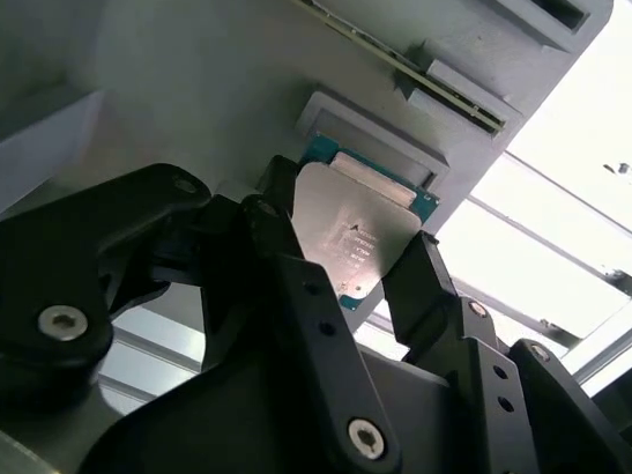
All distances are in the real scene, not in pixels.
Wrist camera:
- What distance separates the spot at (372, 190) from the spot at (267, 417)?
- 0.084 meters.
- How far is the cpu from where the picture was taken?
- 0.145 meters.
